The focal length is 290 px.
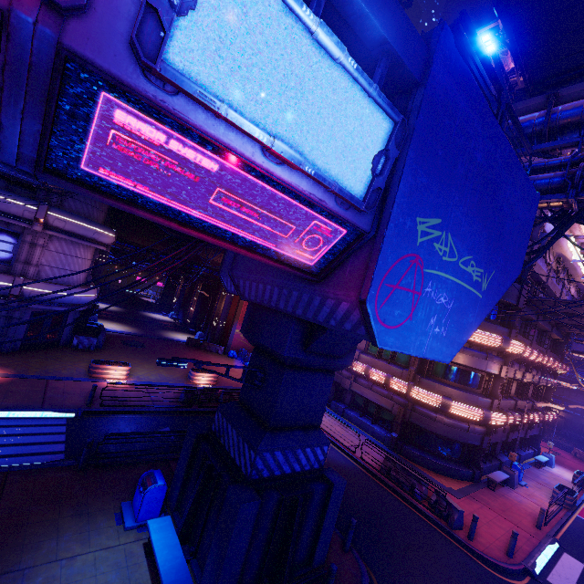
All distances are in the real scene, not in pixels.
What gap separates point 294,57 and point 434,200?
398cm

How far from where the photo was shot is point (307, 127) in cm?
392

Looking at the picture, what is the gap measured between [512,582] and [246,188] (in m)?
17.1

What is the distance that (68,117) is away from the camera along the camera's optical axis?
123 inches

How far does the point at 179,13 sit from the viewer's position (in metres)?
2.84

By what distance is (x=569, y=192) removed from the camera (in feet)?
33.5

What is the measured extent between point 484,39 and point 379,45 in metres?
9.56

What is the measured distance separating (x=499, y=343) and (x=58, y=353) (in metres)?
28.9

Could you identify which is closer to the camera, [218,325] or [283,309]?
[283,309]

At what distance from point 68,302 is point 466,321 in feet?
75.3

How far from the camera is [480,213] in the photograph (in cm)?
738

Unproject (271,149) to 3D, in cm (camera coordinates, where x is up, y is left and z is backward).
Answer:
(179, 26, -366)

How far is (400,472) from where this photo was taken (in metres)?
15.9

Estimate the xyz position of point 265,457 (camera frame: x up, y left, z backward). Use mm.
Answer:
(-4626, 726, -8156)

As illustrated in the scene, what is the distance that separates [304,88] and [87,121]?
8.45 ft

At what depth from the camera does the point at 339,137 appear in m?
4.24

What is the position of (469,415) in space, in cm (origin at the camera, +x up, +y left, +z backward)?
(-758, -1087, -1789)

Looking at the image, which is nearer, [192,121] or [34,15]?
[34,15]

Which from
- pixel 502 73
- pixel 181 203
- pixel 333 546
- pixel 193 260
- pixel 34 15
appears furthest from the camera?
pixel 193 260

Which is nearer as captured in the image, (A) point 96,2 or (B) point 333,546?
(A) point 96,2

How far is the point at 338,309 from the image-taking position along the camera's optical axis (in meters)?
6.09

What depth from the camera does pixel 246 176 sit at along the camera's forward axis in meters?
4.11

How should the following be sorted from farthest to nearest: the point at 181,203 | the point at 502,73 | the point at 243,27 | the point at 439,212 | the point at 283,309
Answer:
the point at 502,73 > the point at 283,309 > the point at 439,212 > the point at 181,203 > the point at 243,27
